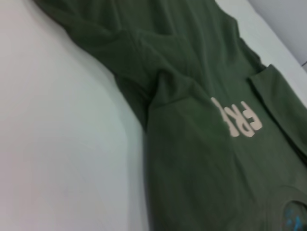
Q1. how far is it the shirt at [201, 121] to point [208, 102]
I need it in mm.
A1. ~28 mm.

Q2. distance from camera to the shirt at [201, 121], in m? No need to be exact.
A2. ~0.26 m.

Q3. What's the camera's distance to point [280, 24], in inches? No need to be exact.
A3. ~36 in.

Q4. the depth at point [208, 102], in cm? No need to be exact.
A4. ~28 cm.

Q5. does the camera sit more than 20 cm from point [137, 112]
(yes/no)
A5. Yes.

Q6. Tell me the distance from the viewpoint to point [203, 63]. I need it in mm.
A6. ~411 mm.

